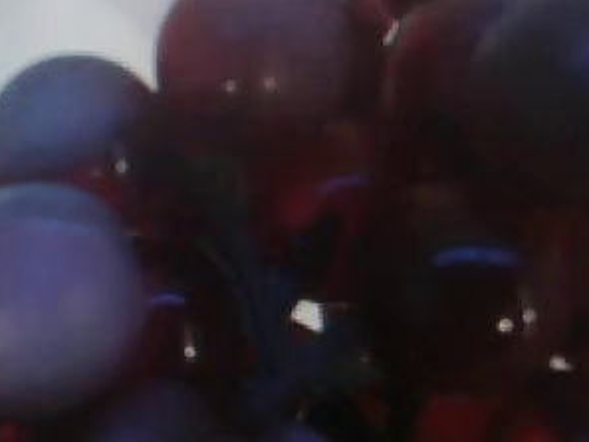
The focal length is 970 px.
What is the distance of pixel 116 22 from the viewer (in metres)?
0.305

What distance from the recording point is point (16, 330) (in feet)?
0.234

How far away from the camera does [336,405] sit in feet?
0.347

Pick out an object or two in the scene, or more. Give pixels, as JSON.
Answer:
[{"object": "grapes", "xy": [344, 286]}]

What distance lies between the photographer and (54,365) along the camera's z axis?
7.3 cm

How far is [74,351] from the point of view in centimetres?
7.3
